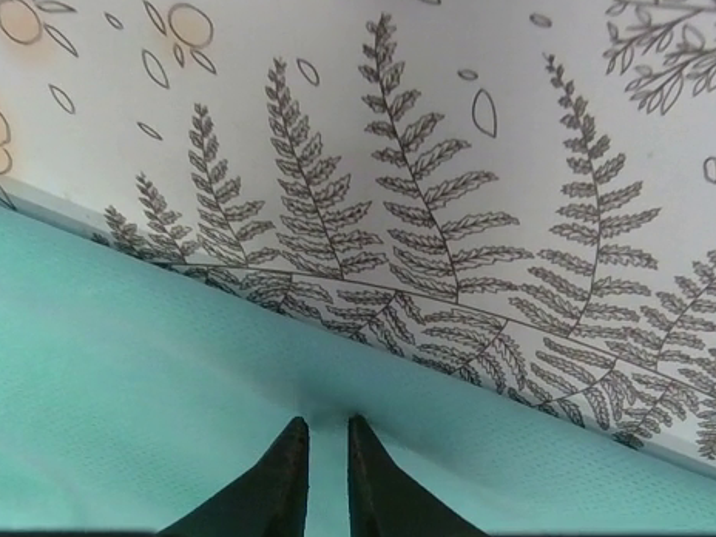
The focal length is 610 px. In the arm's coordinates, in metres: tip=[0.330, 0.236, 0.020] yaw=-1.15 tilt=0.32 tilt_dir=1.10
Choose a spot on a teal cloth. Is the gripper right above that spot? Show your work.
Teal cloth: pixel (34, 378)
Spot straight below the gripper: (334, 404)
Gap right in the picture ≈ -0.088 m
Gap up in the picture ≈ -0.006 m (as if seen from straight overhead; perspective puts the point's pixel above the landing spot)
Picture right, in the arm's axes = (cos(yaw), sin(yaw)) = (cos(-1.15), sin(-1.15)) = (0.408, -0.913)
Picture up, in the arm's axes = (-sin(yaw), cos(yaw)) = (0.913, 0.408)
Move = gap right × picture right + gap up × picture up = -0.088 × (0.408, -0.913) + (-0.006) × (0.913, 0.408) = (-0.041, 0.078) m
Target = tip + move = (0.330, 0.236) + (-0.041, 0.078) = (0.289, 0.314) m
Length of the move = √((-0.041)² + 0.078²) = 0.088 m
Lined up (within 0.02 m)? 0.088 ≥ 0.02, so no
